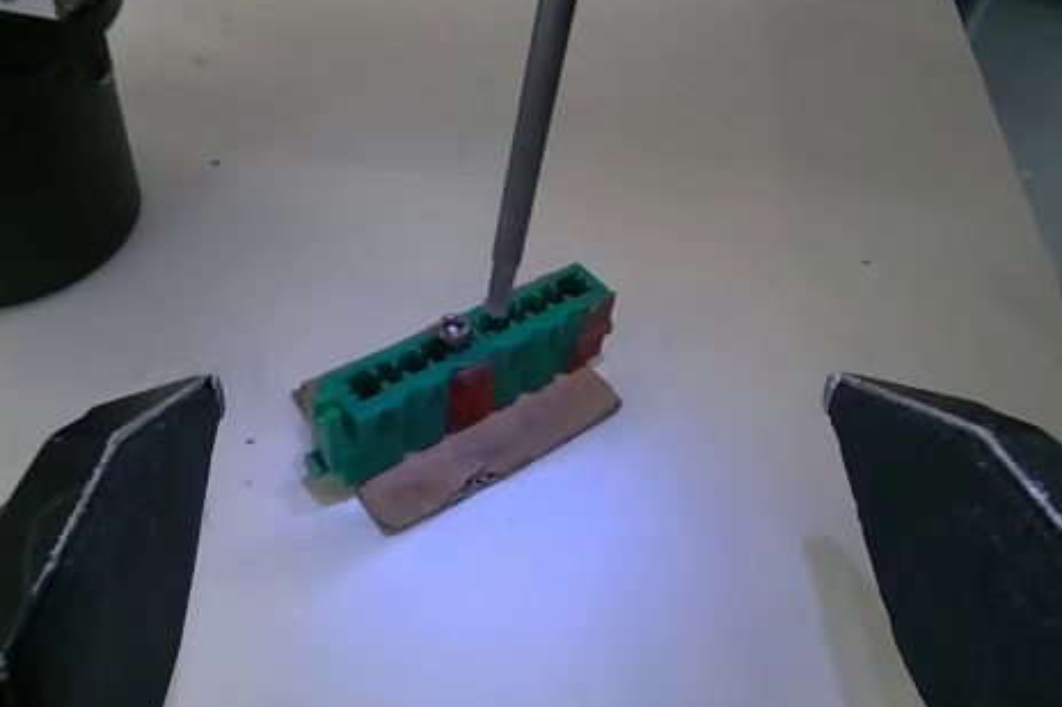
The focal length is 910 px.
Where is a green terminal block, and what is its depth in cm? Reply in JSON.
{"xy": [383, 408], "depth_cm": 11.8}
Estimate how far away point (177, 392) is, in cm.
9.0
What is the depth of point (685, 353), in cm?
15.3
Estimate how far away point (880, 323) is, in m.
0.159
